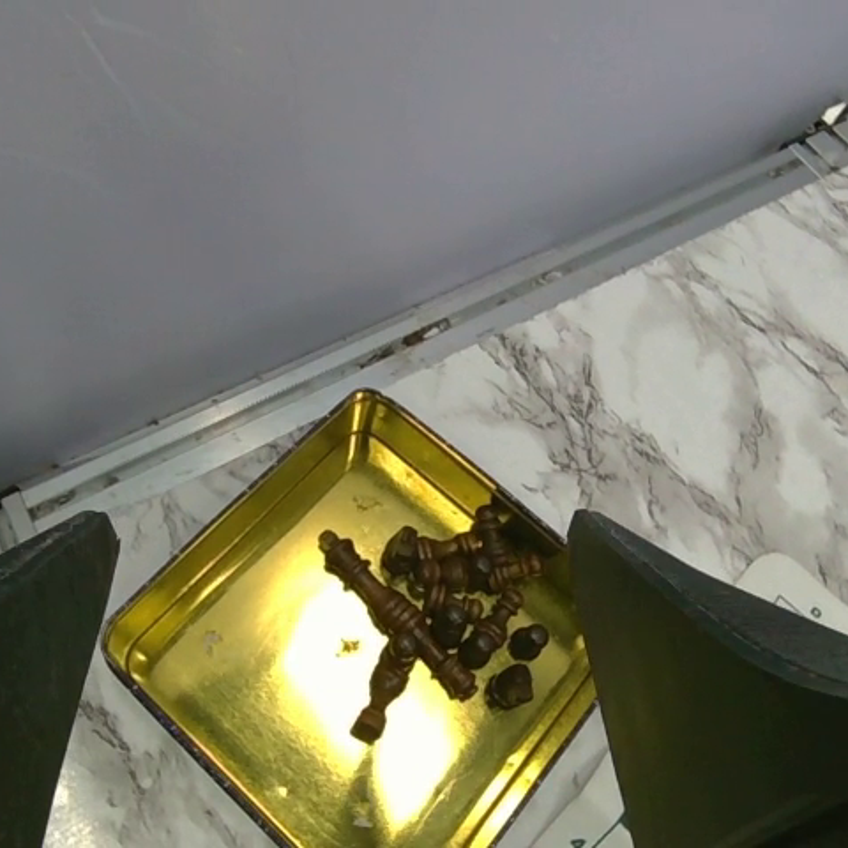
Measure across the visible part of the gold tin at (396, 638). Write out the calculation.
Real size ~ 18.0 cm
Edges: (234, 796), (526, 513)
Size in pixels = sqrt((526 - 234)**2 + (796 - 513)**2) = 407 px
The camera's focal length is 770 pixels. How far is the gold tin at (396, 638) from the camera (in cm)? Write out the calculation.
Distance from the camera = focal length * real size / size in pixels = 770 * 18.0 / 407 = 34.1 cm
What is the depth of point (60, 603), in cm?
12.3
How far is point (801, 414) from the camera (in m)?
0.445
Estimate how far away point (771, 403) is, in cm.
44.6
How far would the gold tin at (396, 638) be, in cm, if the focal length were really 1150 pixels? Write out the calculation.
Distance from the camera = focal length * real size / size in pixels = 1150 * 18.0 / 407 = 50.9 cm
